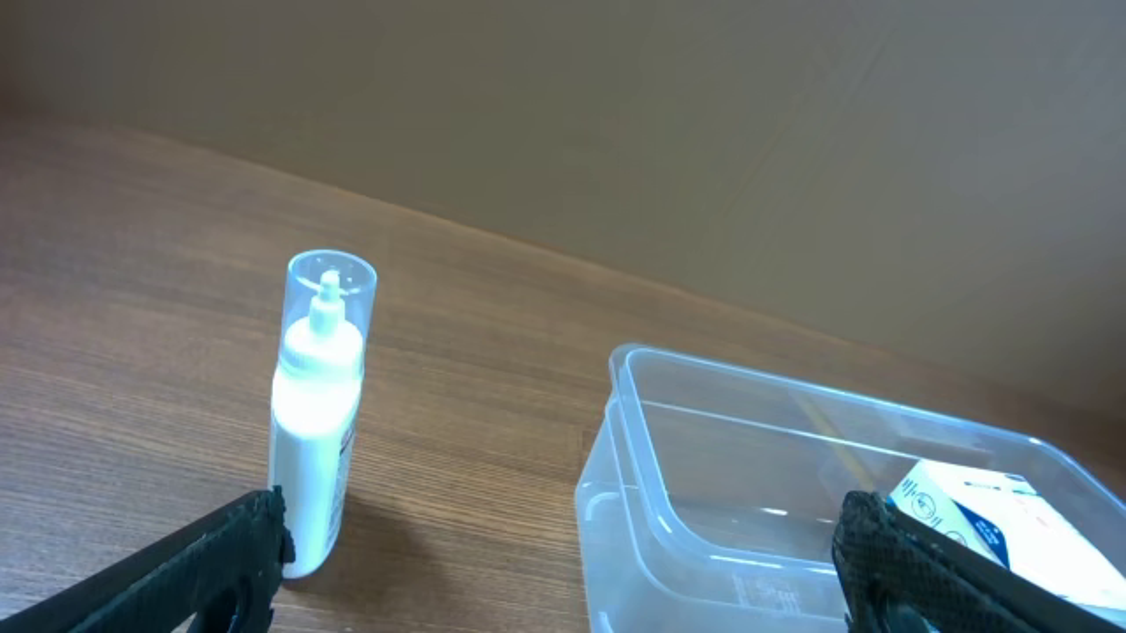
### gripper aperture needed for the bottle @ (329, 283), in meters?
about 0.028 m

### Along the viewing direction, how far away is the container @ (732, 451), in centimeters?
about 34.6 cm

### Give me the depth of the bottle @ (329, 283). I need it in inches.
about 7.8 in

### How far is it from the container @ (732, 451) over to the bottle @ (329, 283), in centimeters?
about 25.3 cm

